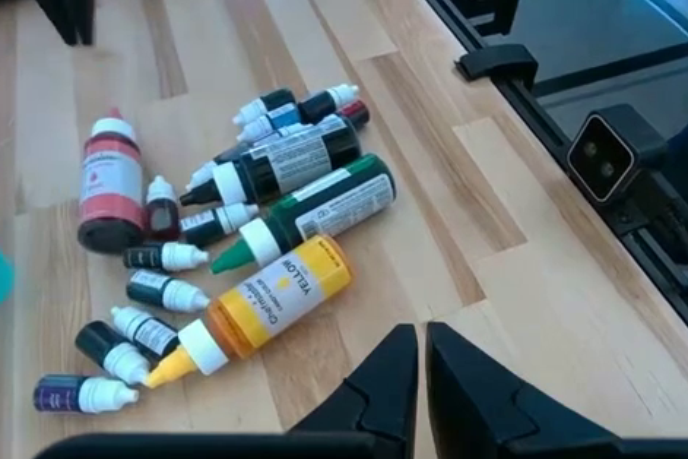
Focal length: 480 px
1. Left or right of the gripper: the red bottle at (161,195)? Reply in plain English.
Left.
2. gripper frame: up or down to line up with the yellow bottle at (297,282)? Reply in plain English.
Move down.
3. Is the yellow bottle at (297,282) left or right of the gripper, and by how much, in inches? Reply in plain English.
About 2.1 in left, I think.
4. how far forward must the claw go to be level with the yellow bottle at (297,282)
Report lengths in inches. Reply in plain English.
About 5.4 in along the axis.
